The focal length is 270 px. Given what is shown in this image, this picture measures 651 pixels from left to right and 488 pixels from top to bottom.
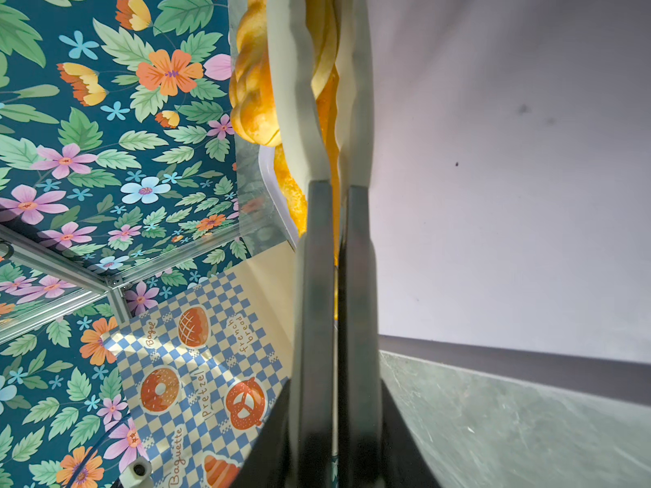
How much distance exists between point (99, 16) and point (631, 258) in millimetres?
473

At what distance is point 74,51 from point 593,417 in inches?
21.29

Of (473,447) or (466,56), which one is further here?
(473,447)

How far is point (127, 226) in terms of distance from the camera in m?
0.65

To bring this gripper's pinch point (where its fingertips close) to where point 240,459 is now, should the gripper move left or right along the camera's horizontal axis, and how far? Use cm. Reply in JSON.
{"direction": "left", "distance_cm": 9.9}

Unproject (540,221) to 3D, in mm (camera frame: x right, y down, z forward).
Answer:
(95, -10, 118)

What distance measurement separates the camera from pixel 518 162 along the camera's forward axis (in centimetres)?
11.6

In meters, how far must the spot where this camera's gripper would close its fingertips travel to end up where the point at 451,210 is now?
0.11

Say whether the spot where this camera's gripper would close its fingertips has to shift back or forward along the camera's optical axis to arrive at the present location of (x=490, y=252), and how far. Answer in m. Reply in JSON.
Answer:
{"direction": "forward", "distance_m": 0.050}

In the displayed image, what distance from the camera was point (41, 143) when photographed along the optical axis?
0.39 meters

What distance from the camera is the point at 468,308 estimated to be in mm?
176

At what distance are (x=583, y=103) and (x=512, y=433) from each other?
20.3 centimetres

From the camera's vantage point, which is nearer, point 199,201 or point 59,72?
point 59,72

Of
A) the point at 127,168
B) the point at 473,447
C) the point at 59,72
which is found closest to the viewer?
the point at 473,447

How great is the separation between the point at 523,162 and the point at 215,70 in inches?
17.60

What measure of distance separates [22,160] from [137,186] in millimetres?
168

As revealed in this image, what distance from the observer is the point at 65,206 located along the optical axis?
50.4 centimetres

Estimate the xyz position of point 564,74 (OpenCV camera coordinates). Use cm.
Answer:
(8.4, -5.6, 9.2)

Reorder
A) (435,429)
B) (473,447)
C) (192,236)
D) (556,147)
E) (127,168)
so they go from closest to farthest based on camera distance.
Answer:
(556,147), (473,447), (435,429), (127,168), (192,236)

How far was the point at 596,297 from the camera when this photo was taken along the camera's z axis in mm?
111

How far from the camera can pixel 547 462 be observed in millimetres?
176

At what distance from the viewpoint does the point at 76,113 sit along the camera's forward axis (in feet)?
1.23

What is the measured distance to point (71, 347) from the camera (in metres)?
0.77

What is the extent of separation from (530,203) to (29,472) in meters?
1.10

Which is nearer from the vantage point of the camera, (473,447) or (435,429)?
(473,447)

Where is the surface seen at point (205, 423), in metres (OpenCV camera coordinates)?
(-0.143, 0.200, 0.336)

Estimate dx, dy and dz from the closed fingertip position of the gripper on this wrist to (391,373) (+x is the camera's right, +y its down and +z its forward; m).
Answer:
(0.077, 0.095, 0.229)
